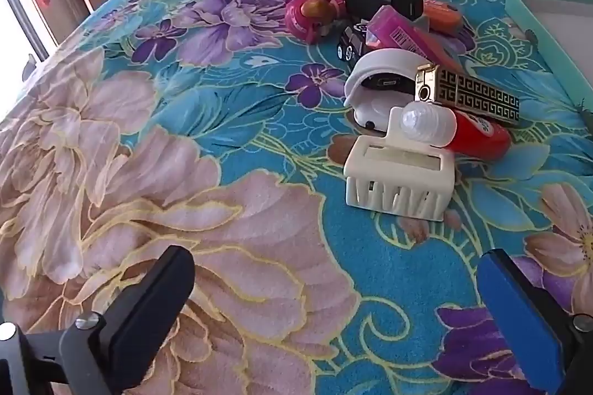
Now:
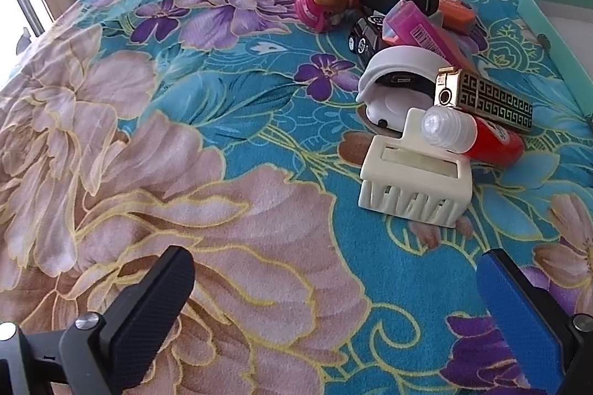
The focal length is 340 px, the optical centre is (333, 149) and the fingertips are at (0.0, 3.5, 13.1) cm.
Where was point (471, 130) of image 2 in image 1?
[450, 123]
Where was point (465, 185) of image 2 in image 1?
[447, 177]
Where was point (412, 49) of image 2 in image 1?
[394, 51]
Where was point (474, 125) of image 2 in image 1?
[454, 119]
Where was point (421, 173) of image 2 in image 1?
[404, 168]
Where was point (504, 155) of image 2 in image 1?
[490, 148]
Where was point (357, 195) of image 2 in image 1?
[344, 193]
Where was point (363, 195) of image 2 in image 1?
[349, 193]
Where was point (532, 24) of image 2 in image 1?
[519, 21]
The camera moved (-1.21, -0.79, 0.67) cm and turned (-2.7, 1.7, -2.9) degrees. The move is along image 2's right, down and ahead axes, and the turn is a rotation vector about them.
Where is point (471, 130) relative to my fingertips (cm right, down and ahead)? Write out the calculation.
Match in image 1: (450, 123)
Lens distortion: too large to triangulate
Estimated depth ≈ 14.6 cm
Right of the camera ≈ 6.3 cm
Down from the camera ≈ -0.9 cm
Offset = (right, down, depth) − fingertips = (6.3, -0.9, 14.6) − (0.0, 3.5, 13.1) = (6.3, -4.4, 1.5) cm
Would closing now pinch that exact spot? no
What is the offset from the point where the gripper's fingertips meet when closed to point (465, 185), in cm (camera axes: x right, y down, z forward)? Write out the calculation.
Match in image 1: (447, 177)
Lens distortion: too large to triangulate
Estimated depth ≈ 14.3 cm
Right of the camera ≈ 5.9 cm
Down from the camera ≈ 1.6 cm
Offset = (right, down, depth) − fingertips = (5.9, 1.6, 14.3) − (0.0, 3.5, 13.1) = (5.9, -1.9, 1.2) cm
Would closing now pinch that exact spot? no
